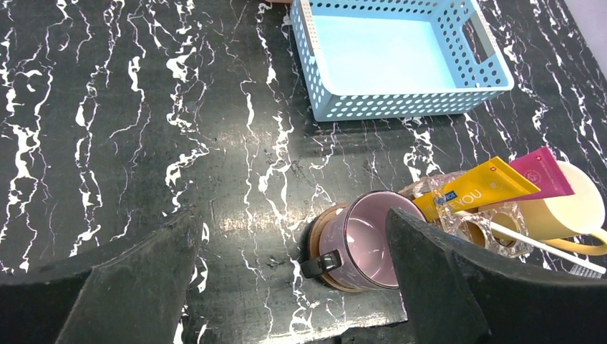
The distance from the camera to the yellow toothpaste at (x=479, y=188) is 278 mm.
In camera coordinates, the spot at (x=194, y=86) has a depth of 405 mm.
Measured from the camera, the spot at (x=112, y=223) is 328 mm away.
The spot at (x=138, y=296) lies at roughly 90 mm from the camera.
The spot at (x=353, y=168) and the yellow toothpaste at (x=479, y=188) sit about 171 mm from each other.
The estimated depth of the spot at (x=376, y=32) from the camera is 516 mm.
